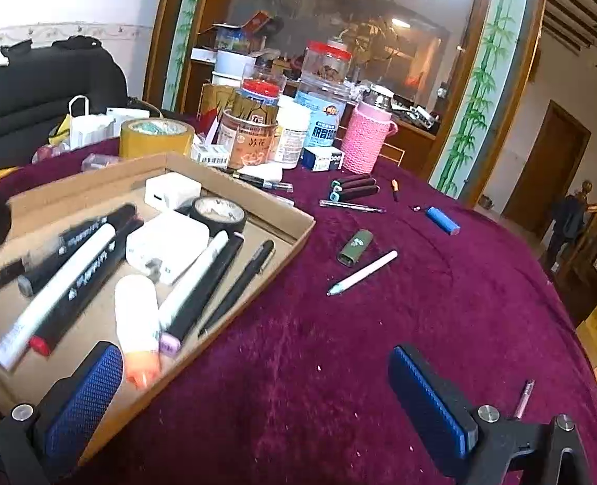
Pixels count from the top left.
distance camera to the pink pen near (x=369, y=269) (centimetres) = 34.5
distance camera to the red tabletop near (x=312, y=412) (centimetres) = 18.8
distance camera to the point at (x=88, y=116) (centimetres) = 83.0
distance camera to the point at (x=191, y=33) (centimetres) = 128.8
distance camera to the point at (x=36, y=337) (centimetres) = 13.6
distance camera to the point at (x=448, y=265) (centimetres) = 44.1
